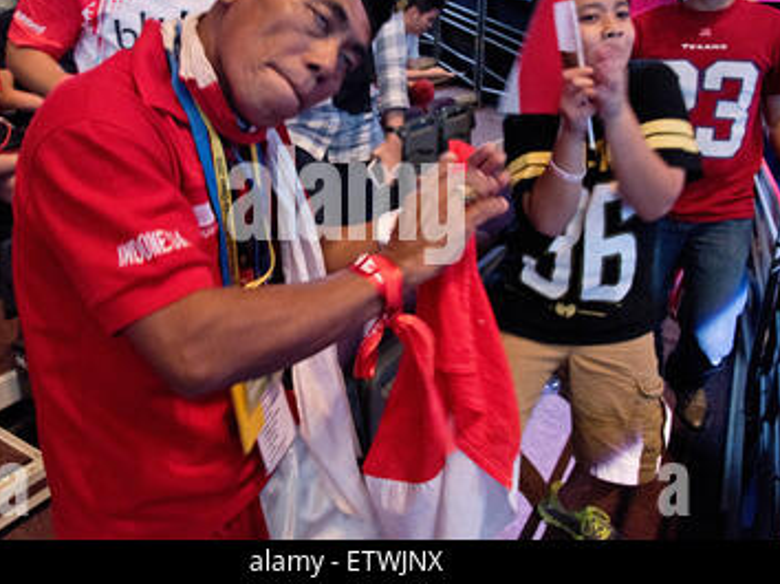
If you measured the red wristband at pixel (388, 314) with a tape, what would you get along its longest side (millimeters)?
About 133 millimeters, I think.
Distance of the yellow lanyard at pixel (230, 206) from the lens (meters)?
I'd estimate 0.973 meters.
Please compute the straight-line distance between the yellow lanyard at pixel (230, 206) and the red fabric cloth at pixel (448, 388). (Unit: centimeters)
Estimated: 35.0 centimeters.
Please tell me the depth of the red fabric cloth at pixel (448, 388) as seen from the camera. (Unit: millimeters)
1020 millimeters.
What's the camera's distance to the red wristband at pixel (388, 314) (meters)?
That's 0.917 meters.
